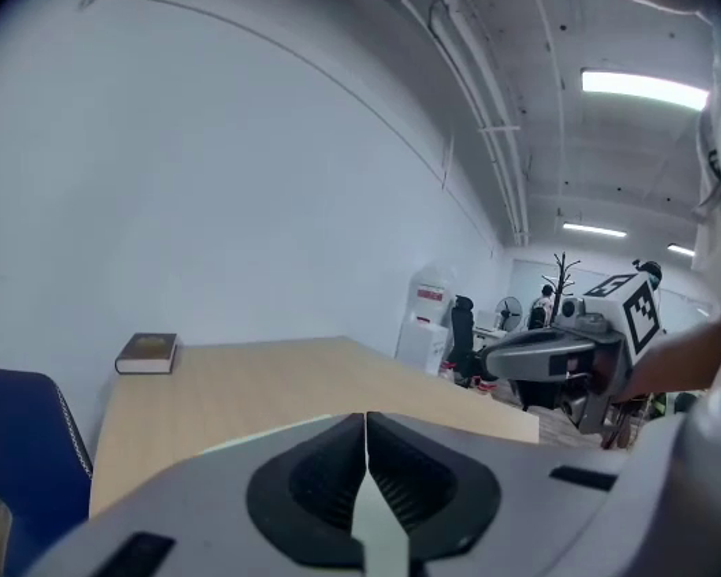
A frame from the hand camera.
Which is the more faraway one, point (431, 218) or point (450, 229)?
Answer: Point (450, 229) is the more distant one.
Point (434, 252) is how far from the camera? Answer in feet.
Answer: 6.0 ft or so.
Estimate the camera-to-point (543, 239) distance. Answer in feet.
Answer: It's about 12.2 ft away.
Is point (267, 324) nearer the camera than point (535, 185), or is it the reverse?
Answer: Should be point (267, 324).
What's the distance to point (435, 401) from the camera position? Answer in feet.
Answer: About 1.9 ft.
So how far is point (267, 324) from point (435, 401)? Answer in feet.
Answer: Approximately 2.4 ft.
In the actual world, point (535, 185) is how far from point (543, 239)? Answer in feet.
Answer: The distance is about 4.3 ft.
